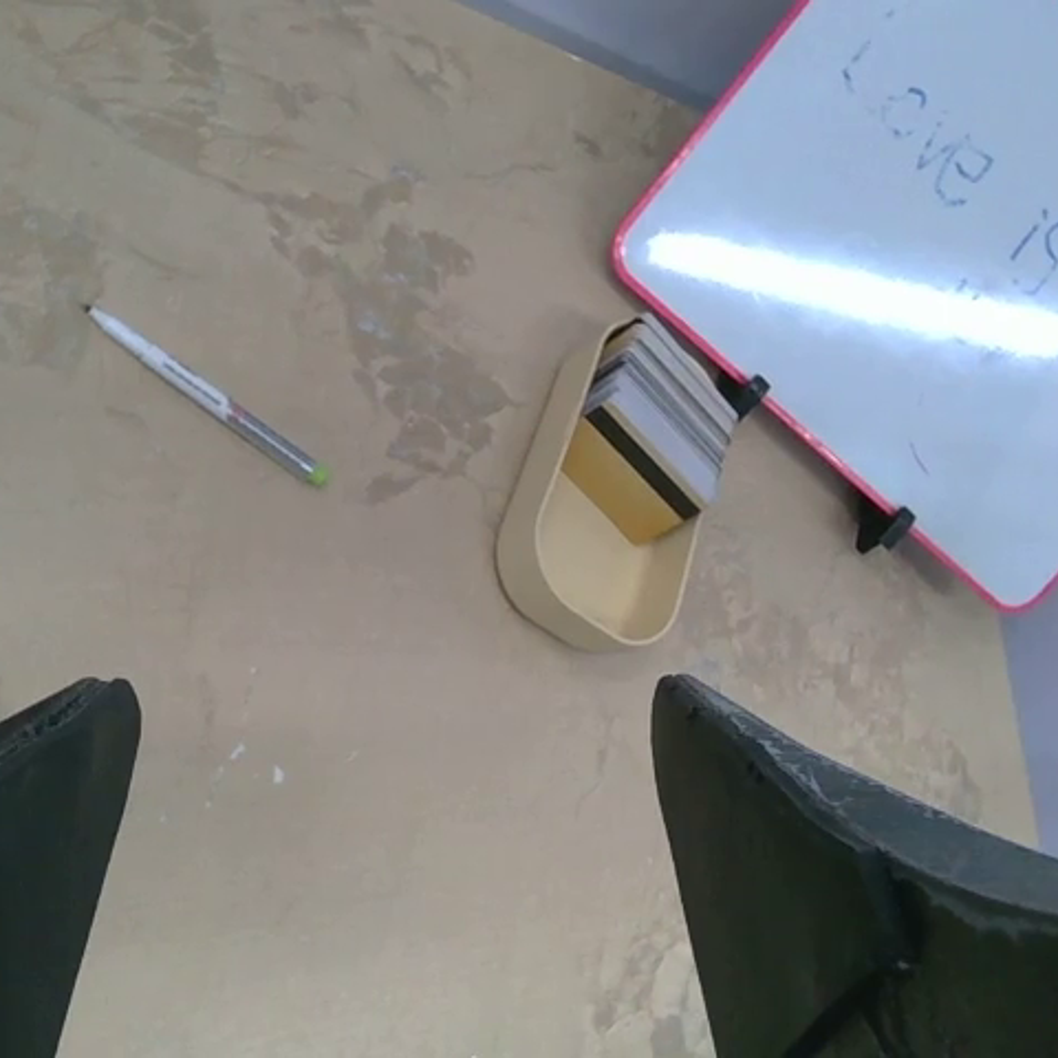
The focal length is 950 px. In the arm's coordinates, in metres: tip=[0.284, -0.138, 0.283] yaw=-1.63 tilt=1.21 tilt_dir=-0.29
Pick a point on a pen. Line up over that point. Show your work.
Pen: pixel (131, 340)
Going straight down, the gripper lands at: (57, 783)
Gap right in the image: about 0.006 m
Gap up in the image: about 0.192 m
Image right, in the arm's axes = (cos(yaw), sin(yaw)) = (cos(-1.63), sin(-1.63)) = (-0.059, -0.998)
Image up, in the arm's axes = (-sin(yaw), cos(yaw)) = (0.998, -0.059)
Move = gap right * image right + gap up * image up = 0.006 * (-0.059, -0.998) + 0.192 * (0.998, -0.059) = (0.191, -0.017) m
Target = tip + move = (0.284, -0.138) + (0.191, -0.017) = (0.475, -0.155) m
Length of the move = sqrt(0.191^2 + (-0.017)^2) = 0.192 m
Already lined up (within 0.02 m)? 0.192 >= 0.02, so no
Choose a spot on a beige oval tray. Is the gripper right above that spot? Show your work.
Beige oval tray: pixel (598, 585)
Going straight down, the gripper lands at: (57, 783)
Gap right in the image: about 0.276 m
Gap up in the image: about 0.120 m
Image right, in the arm's axes = (cos(yaw), sin(yaw)) = (cos(-1.63), sin(-1.63)) = (-0.059, -0.998)
Image up, in the arm's axes = (-sin(yaw), cos(yaw)) = (0.998, -0.059)
Move = gap right * image right + gap up * image up = 0.276 * (-0.059, -0.998) + 0.120 * (0.998, -0.059) = (0.103, -0.283) m
Target = tip + move = (0.284, -0.138) + (0.103, -0.283) = (0.387, -0.421) m
Length of the move = sqrt(0.103^2 + (-0.283)^2) = 0.301 m
Lined up (within 0.02 m)? 0.301 >= 0.02, so no
